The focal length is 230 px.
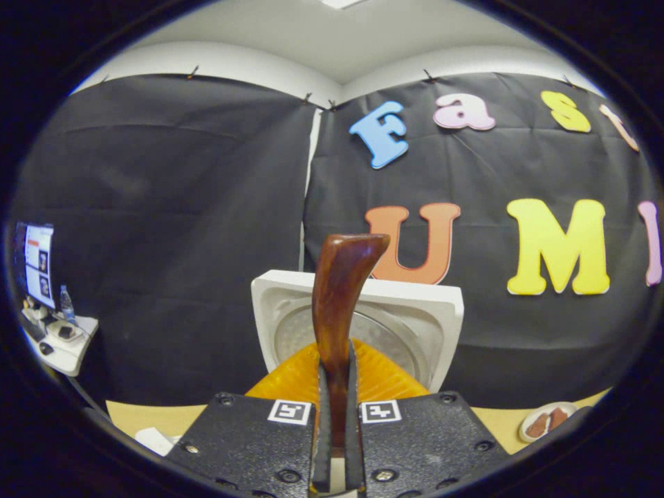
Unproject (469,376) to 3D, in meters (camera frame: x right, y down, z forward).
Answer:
(0.368, 0.383, 0.411)

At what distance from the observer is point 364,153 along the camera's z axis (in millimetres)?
779

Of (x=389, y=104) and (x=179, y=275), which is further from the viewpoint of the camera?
(x=389, y=104)

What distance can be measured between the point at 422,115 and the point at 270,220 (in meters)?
0.732

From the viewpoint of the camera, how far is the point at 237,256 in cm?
71.2

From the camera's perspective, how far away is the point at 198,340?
1.986ft

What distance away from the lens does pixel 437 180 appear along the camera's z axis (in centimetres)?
60.2

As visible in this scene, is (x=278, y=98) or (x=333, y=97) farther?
(x=333, y=97)

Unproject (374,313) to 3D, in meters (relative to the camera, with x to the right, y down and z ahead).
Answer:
(0.031, 0.053, 0.153)

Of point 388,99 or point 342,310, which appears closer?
point 342,310

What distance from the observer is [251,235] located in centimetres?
74.4

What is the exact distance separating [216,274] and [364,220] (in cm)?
53.9

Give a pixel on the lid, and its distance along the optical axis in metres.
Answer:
(431, 311), 0.125 metres

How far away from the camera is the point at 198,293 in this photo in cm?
62.8

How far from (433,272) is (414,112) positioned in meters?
0.680

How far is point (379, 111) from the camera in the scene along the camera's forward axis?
753 mm

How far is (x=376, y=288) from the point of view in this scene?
15.4 cm

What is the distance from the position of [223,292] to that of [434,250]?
0.683 m
